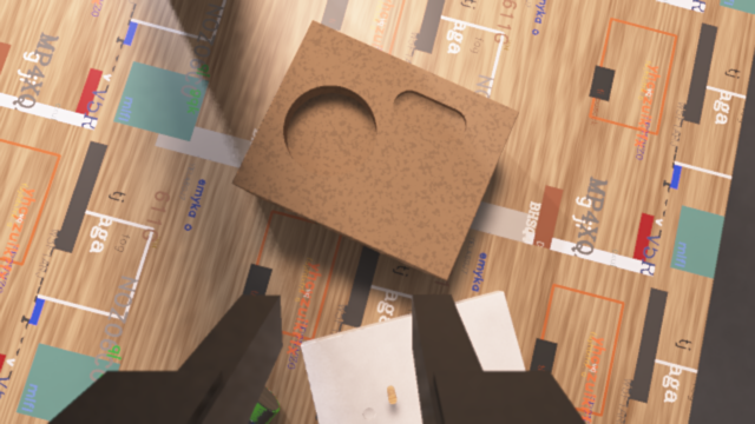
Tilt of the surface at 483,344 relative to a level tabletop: 0°
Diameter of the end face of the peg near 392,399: 0.5 cm
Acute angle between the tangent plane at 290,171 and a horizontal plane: 0°
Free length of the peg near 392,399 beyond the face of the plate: 1.8 cm
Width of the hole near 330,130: 5.0 cm
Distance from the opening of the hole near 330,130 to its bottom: 1.2 cm
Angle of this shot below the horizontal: 84°
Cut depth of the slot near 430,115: 0.4 cm
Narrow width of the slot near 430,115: 1.8 cm
